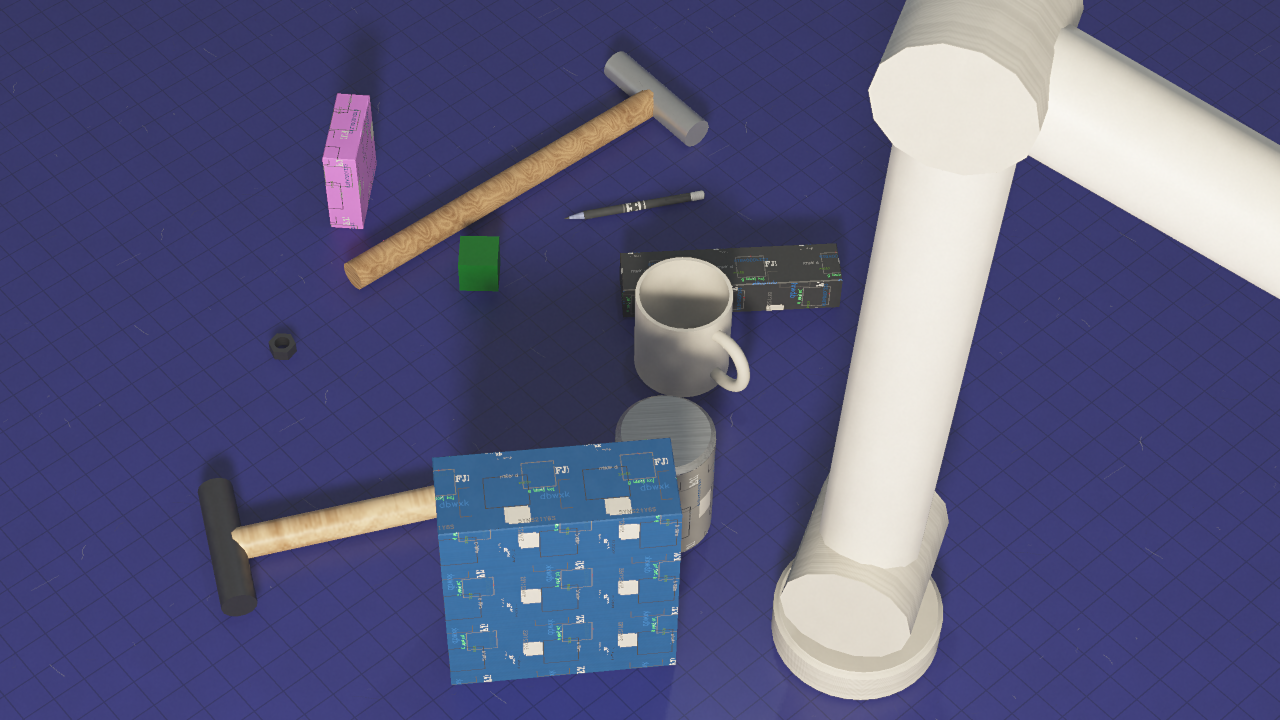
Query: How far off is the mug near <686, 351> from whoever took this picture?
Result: 6.3 feet.
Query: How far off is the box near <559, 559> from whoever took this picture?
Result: 5.5 feet.
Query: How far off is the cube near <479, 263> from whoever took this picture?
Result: 6.6 feet.
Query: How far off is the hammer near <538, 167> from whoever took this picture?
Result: 6.8 feet.
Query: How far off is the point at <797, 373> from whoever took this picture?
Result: 6.5 feet.
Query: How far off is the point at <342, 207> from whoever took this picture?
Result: 6.7 feet.
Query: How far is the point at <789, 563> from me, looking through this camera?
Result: 6.0 feet.
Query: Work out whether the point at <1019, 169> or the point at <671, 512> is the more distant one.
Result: The point at <1019, 169>.
